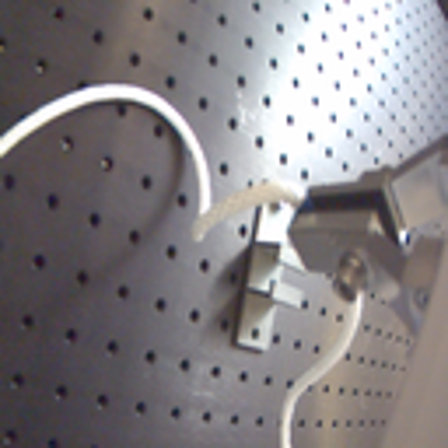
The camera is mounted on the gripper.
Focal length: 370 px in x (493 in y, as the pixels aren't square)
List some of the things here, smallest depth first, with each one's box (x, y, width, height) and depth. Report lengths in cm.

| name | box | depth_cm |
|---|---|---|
| white cable | [0, 84, 210, 130] | 18.7 |
| metal bracket | [238, 206, 66, 144] | 24.8 |

